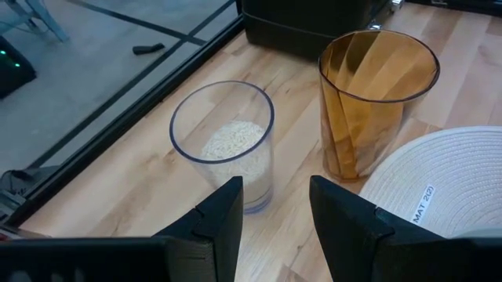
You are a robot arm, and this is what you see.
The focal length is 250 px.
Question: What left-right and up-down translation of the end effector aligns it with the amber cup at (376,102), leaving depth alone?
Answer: 0.079 metres right / 0.021 metres up

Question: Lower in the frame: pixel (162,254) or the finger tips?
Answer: pixel (162,254)

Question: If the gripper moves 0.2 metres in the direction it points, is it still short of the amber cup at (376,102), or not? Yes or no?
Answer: no

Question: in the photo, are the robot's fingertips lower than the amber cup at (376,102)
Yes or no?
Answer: yes

